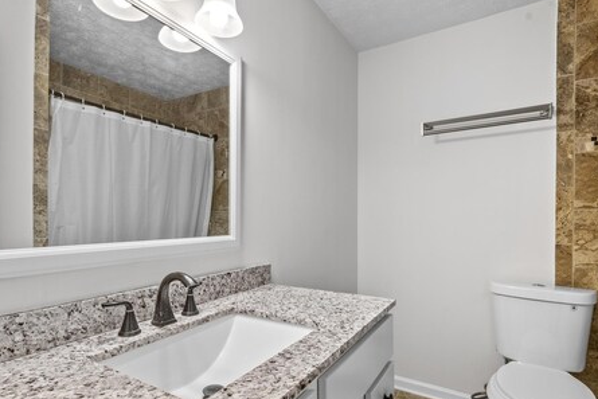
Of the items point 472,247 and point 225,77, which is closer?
point 225,77

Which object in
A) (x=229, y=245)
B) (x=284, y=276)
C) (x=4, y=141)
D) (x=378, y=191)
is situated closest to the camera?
(x=4, y=141)

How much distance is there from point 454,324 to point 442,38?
1.78m

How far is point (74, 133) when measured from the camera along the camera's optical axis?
2.62ft

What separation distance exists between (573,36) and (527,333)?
156cm

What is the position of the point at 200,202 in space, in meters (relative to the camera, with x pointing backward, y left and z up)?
(-1.14, 0.36, -0.01)

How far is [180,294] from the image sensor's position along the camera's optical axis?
98cm

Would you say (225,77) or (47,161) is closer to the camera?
(47,161)

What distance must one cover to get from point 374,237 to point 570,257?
3.38 ft

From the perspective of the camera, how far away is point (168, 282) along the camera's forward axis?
0.85 metres

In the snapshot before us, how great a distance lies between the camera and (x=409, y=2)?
197 centimetres

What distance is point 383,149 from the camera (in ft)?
7.78

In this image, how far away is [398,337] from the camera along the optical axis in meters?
2.25

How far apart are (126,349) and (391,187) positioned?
1966 millimetres

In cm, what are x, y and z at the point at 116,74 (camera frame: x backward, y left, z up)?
(-91, 52, 35)

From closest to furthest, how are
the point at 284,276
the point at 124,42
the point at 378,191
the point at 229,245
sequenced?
the point at 124,42 < the point at 229,245 < the point at 284,276 < the point at 378,191

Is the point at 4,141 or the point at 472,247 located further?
the point at 472,247

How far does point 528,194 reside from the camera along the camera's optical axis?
1.98 metres

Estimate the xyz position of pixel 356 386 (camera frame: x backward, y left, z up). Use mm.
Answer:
(-863, -148, -500)

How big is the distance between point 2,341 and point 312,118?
1596 mm

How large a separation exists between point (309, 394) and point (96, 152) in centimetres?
80

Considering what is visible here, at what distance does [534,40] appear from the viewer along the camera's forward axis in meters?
2.02

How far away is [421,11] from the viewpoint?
2.05 metres
